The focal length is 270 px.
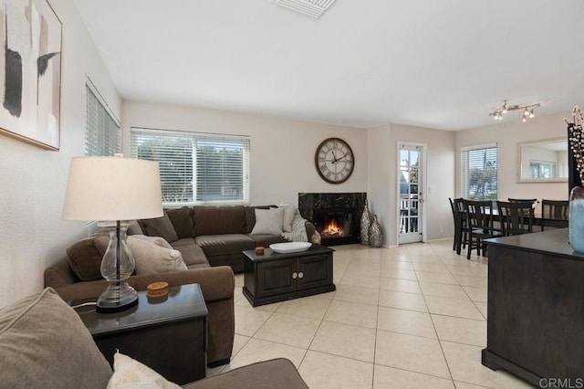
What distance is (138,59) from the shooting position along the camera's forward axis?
2.76 metres

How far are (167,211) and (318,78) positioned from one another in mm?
2712

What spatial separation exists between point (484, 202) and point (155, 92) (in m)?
5.05

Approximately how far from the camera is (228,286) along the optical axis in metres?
1.75

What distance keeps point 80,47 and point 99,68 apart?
615mm

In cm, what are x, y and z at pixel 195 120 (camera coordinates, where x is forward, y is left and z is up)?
(439, 154, 119)

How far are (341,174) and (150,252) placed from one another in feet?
14.4

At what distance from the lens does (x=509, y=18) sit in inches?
80.9

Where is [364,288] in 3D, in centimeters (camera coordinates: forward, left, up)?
(319, -84, -109)

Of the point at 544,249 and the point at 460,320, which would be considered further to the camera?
the point at 460,320

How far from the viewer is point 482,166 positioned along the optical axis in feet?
18.8

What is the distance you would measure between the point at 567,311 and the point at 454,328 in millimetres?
962

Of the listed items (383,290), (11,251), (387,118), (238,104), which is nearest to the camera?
(11,251)

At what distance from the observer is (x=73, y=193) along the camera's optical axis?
1.15 metres

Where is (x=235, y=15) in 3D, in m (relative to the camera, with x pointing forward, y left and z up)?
(2.06, 0.42, 1.34)

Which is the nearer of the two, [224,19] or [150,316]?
[150,316]

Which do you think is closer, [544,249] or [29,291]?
[29,291]

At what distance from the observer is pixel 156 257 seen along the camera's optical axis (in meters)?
1.74

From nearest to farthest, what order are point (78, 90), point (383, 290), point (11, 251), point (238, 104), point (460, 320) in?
1. point (11, 251)
2. point (78, 90)
3. point (460, 320)
4. point (383, 290)
5. point (238, 104)

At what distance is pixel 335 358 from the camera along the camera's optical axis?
1.89 m

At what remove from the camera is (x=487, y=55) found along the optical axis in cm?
262

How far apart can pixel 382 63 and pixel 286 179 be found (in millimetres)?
2711

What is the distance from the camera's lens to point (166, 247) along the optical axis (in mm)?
2193
